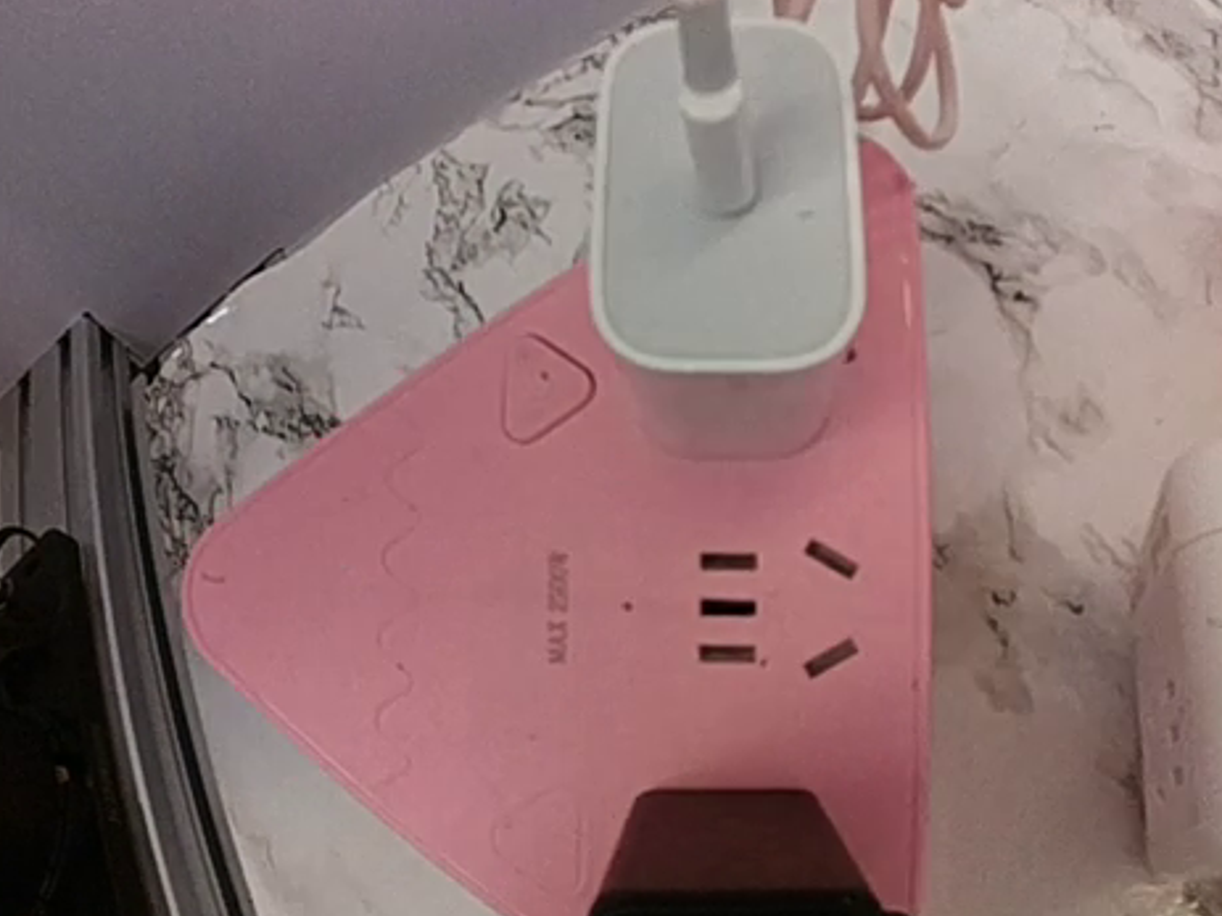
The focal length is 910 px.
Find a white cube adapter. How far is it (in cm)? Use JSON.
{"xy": [729, 312], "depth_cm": 9.0}
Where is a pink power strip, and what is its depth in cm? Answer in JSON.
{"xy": [518, 616], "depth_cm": 12.4}
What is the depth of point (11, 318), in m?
0.315
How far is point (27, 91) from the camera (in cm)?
25.7
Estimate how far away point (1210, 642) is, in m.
0.102
